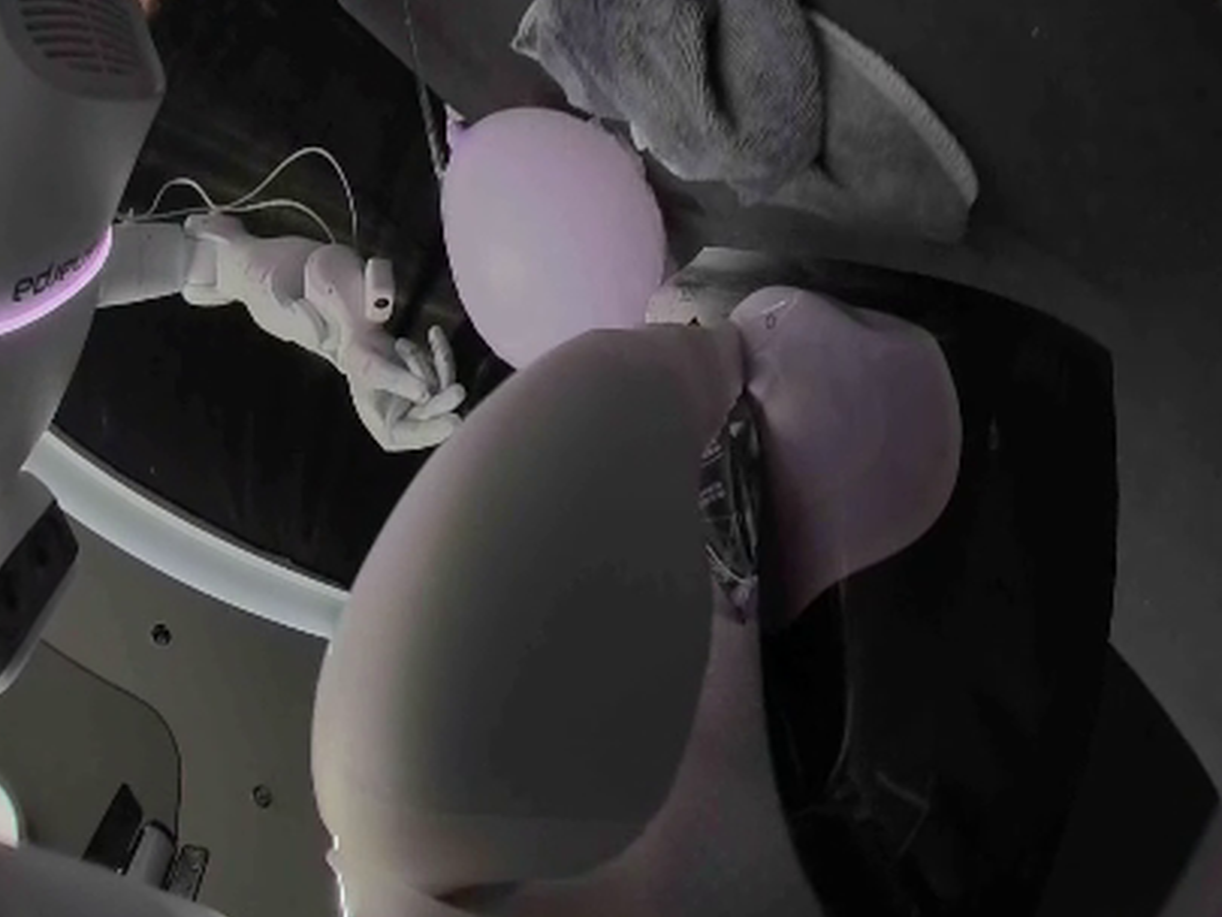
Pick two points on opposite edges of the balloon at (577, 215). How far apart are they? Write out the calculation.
Real span ~ 14.1 cm
Edges: (451, 260), (650, 190)
Apparent span = sqrt((650 - 451)**2 + (260 - 190)**2) = 211 px
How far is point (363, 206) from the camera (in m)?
1.058
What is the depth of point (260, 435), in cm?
107.9
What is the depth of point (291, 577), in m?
1.319
